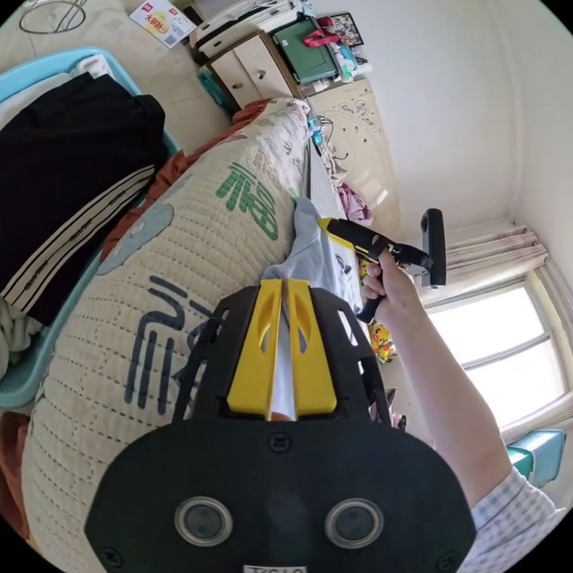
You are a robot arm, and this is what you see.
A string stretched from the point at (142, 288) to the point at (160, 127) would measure 36 cm.
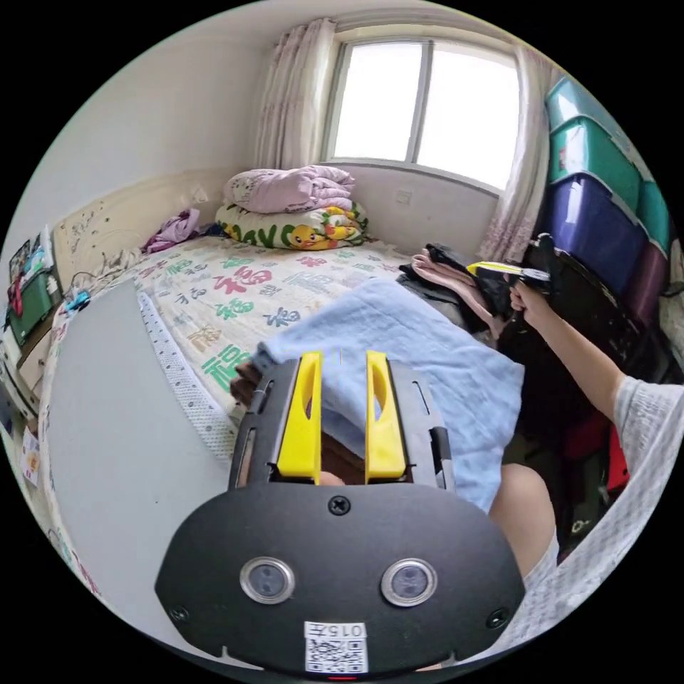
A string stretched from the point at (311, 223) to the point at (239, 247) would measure 42 cm.
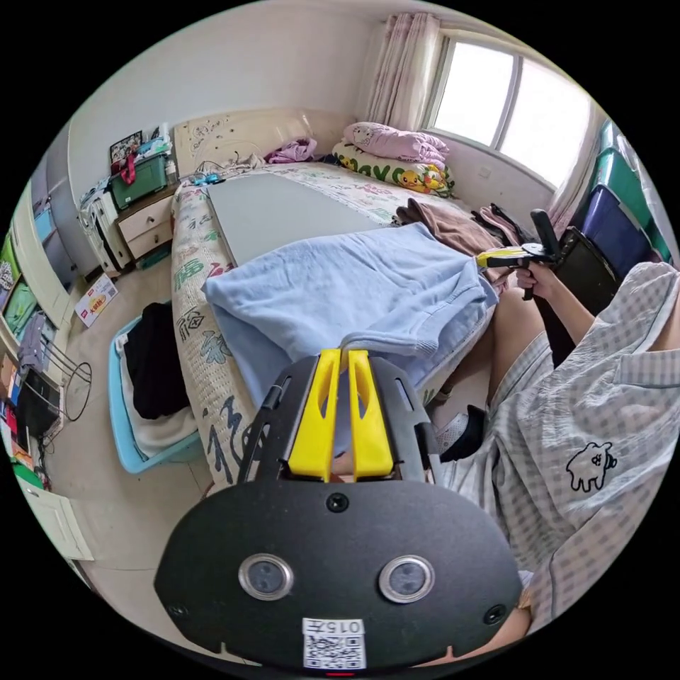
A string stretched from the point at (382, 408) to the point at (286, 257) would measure 29 cm.
